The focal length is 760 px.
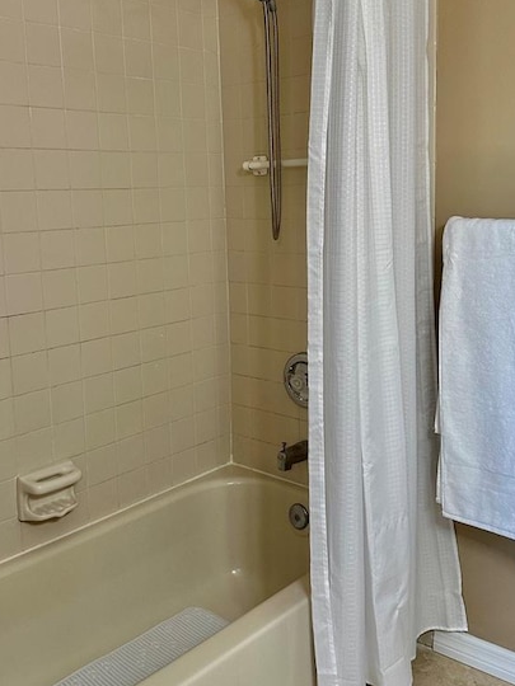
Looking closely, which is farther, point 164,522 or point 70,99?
point 164,522

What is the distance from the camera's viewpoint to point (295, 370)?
2351 millimetres

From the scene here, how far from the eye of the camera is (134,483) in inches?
92.5

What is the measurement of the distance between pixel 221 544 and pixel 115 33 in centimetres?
162

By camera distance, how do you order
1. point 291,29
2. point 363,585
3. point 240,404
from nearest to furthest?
point 363,585, point 291,29, point 240,404

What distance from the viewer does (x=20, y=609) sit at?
6.67 feet

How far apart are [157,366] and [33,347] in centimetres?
45

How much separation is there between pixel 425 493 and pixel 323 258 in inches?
29.3

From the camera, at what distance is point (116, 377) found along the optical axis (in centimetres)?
225

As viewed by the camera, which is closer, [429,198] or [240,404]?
[429,198]

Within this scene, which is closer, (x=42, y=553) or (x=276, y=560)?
(x=42, y=553)

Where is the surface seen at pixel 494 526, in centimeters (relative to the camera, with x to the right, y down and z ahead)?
(58, 45, 188)

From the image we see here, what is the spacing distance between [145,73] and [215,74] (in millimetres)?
297

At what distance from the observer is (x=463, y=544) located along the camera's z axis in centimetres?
213

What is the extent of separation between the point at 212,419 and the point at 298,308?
51cm

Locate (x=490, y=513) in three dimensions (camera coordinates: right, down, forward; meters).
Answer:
(0.57, 0.41, 1.88)

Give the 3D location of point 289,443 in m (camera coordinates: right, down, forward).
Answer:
(0.10, 0.32, 2.49)

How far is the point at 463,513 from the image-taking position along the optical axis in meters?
1.93

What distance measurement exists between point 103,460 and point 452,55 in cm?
147

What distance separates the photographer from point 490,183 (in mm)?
1893

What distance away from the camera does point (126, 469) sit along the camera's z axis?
7.61 ft

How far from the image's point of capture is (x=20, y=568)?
6.65ft

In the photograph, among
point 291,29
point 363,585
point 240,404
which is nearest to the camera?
point 363,585
